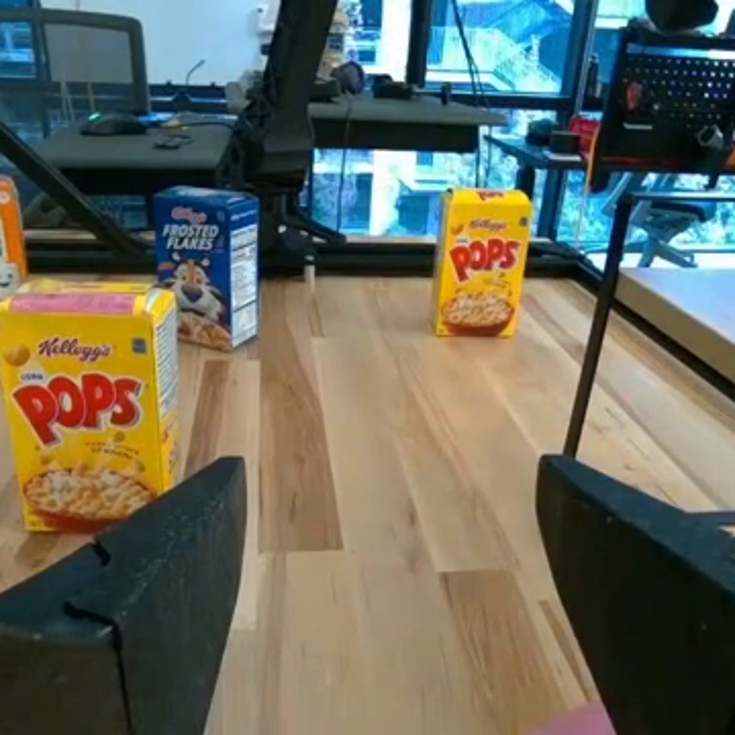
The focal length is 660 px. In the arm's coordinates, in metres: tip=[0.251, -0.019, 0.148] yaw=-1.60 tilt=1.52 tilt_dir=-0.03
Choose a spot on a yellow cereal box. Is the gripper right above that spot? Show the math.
Yellow cereal box: pixel (82, 333)
Going straight down, the gripper lands: below the picture
Error right in the picture ≈ -0.122 m
Error up in the picture ≈ 0.185 m
Picture right, in the arm's axes = (cos(yaw), sin(yaw)) = (cos(-1.60), sin(-1.60)) = (-0.029, -1.000)
Picture up, in the arm's axes = (-sin(yaw), cos(yaw)) = (1.000, -0.029)
Move = error right × picture right + error up × picture up = -0.122 × (-0.029, -1.000) + 0.185 × (1.000, -0.029) = (0.189, 0.117) m
Goal = tip + move = (0.251, -0.019) + (0.189, 0.117) = (0.440, 0.098) m
Distance to move = √(0.189² + 0.117²) = 0.222 m
Lined up (within 0.02 m)? 0.222 ≥ 0.02, so no
